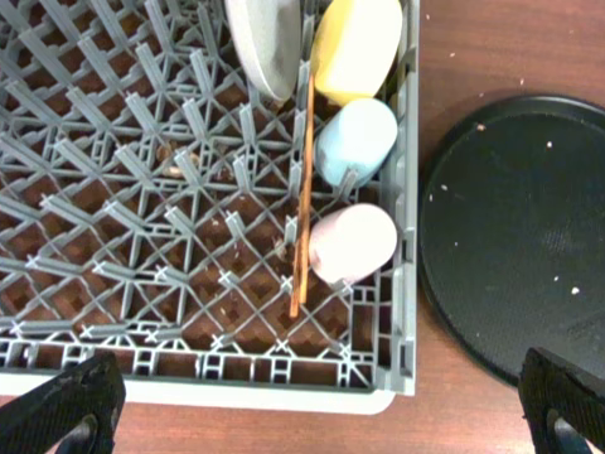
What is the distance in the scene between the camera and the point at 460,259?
0.455m

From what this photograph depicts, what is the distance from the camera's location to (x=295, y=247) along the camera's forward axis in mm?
442

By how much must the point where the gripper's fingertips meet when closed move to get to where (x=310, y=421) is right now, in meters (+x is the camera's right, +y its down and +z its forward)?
(0.004, 0.164, 0.319)

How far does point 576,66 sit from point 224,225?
505mm

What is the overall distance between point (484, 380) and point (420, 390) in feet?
0.239

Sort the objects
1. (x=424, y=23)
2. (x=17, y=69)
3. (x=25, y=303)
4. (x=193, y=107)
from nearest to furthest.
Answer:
(x=193, y=107) → (x=25, y=303) → (x=17, y=69) → (x=424, y=23)

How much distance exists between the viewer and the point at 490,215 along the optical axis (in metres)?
0.468

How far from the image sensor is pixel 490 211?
0.469 meters

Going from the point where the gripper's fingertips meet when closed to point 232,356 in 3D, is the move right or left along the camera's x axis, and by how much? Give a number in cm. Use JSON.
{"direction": "left", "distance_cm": 7.4}

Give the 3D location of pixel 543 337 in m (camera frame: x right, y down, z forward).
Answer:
(0.269, 0.123, 0.439)

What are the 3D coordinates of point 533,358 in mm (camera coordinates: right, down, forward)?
(52, 30, 89)

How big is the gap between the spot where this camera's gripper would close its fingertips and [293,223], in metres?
0.274

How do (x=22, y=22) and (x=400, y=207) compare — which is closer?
(x=400, y=207)

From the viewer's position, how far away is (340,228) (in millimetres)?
350

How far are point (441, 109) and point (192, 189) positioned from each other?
0.314 m

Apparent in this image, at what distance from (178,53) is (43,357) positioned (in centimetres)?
35.4

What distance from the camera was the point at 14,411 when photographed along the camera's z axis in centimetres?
6.9

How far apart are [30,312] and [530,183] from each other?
22.23 inches

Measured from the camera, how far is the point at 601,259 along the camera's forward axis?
0.461m

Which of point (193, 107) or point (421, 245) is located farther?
point (421, 245)

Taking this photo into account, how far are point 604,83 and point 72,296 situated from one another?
69.4 centimetres

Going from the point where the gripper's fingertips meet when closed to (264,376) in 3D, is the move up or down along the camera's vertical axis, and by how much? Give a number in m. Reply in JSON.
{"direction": "down", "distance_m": 0.116}

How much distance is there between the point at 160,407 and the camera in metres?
0.412

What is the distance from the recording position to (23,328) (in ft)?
1.301

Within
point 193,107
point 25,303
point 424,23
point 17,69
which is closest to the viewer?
point 193,107

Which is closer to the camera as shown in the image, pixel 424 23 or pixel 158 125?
pixel 158 125

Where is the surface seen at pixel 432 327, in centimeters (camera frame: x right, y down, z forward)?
(14.3, 11.0, 44.1)
